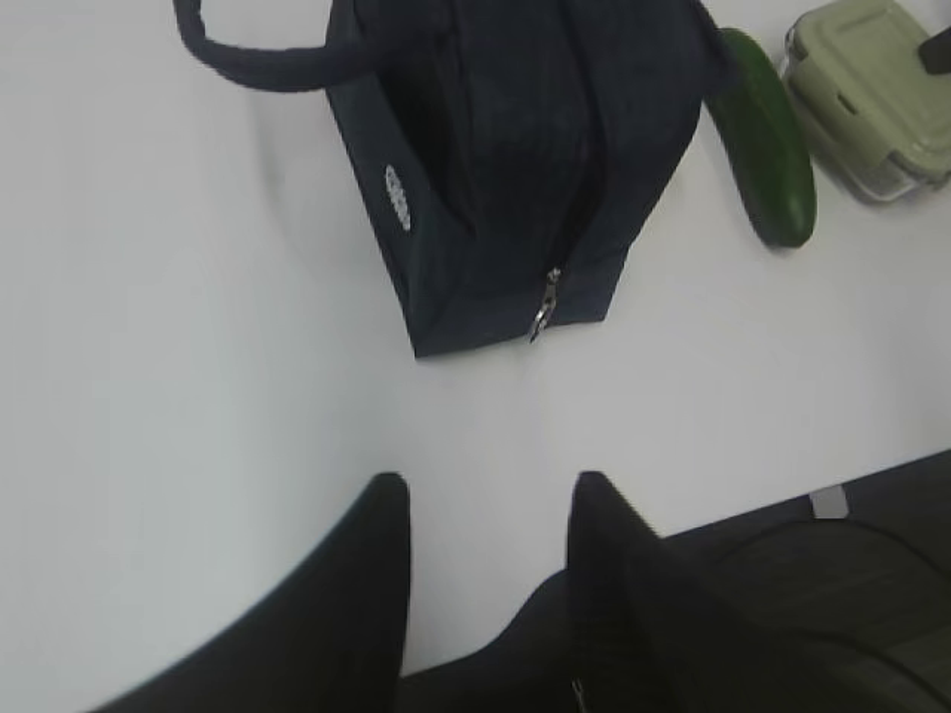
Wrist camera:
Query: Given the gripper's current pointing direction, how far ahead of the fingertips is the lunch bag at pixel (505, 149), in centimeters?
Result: 17.9
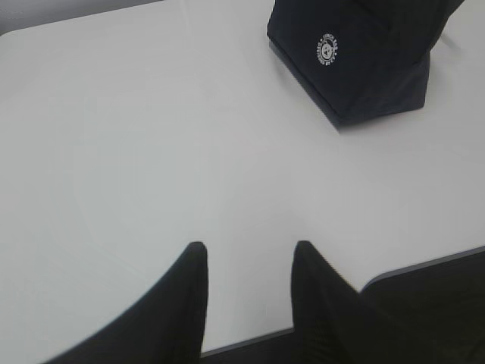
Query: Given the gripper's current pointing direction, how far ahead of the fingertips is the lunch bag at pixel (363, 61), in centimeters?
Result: 30.2
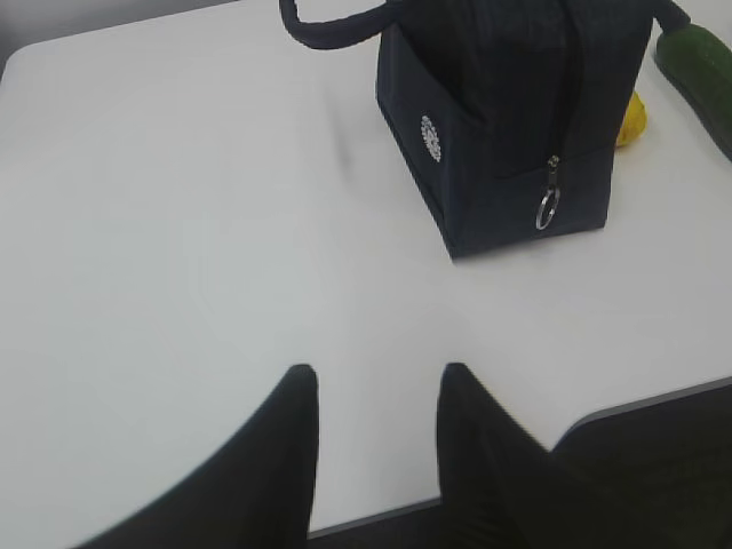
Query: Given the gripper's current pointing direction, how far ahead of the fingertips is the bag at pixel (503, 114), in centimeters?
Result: 23.0
